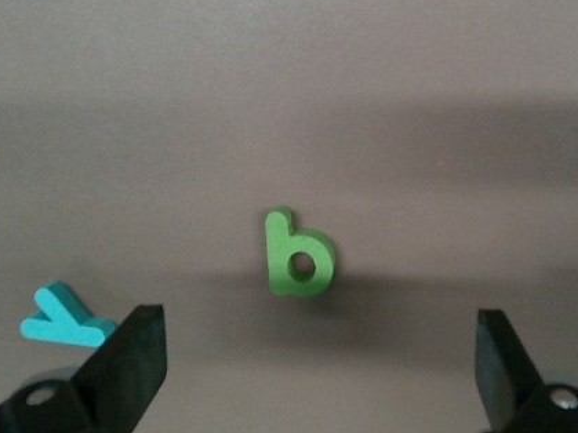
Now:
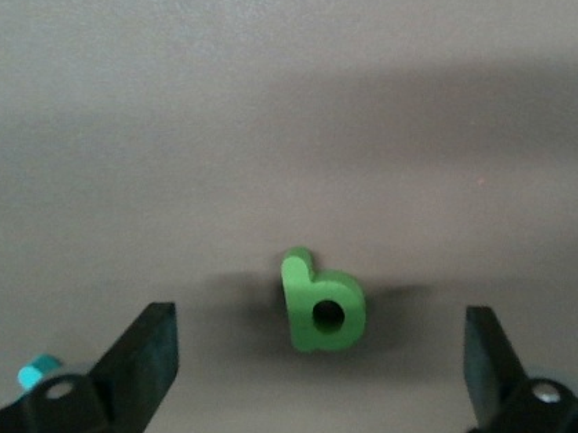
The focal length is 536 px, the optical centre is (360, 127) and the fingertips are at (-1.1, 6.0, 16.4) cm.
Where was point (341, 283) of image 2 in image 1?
[315, 239]
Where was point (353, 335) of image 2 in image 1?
[322, 285]
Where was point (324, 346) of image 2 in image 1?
[297, 292]
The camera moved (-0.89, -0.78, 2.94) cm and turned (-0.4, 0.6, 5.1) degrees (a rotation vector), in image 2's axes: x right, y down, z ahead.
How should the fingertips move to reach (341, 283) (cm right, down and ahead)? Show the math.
Match in image 1: (315, 239)
Lens distortion: small
Corrected for the turn = (315, 239) rotated by (0.4, -0.6, -5.1) degrees = (319, 239)
Parallax in y = 239 - 283 = -44 px
Pixels from centre = 239 - 127 = 112 px
Depth = (focal length * move down - pixels from centre * move ahead) / parallax = (536 * (-0.78) - 112 * 2.94) / (-44) = (-418.08 - 329.28) / (-44) = -747.36 / (-44) = 17.0 cm
Right of the camera = (x - centre x) * depth / focal length = (341 - 360) * 17.0 / 536 = -0.6 cm
Down from the camera = (y - centre y) * depth / focal length = (283 - 127) * 17.0 / 536 = 4.9 cm
From the fingertips = (right, down, depth) - fingertips = (-0.6, 4.9, 17.0) - (-1.1, 6.0, 16.4) = (0.5, -1.1, 0.6) cm
Would closing now pinch that exact spot? maybe
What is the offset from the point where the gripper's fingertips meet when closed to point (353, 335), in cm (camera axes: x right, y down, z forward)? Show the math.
Match in image 1: (322, 285)
Lens distortion: small
Corrected for the turn = (322, 285) rotated by (0.4, -0.6, -5.1) degrees = (330, 284)
Parallax in y = 284 - 335 = -51 px
Pixels from centre = 284 - 127 = 157 px
Depth = (focal length * move down - pixels from centre * move ahead) / parallax = (536 * (-0.78) - 157 * 2.94) / (-51) = (-418.08 - 461.58) / (-51) = -879.66 / (-51) = 17.2 cm
Right of the camera = (x - centre x) * depth / focal length = (353 - 360) * 17.2 / 536 = -0.2 cm
Down from the camera = (y - centre y) * depth / focal length = (335 - 127) * 17.2 / 536 = 6.7 cm
From the fingertips = (right, down, depth) - fingertips = (-0.2, 6.7, 17.2) - (-1.1, 6.0, 16.4) = (0.9, 0.7, 0.8) cm
Would closing now pinch that exact spot? maybe
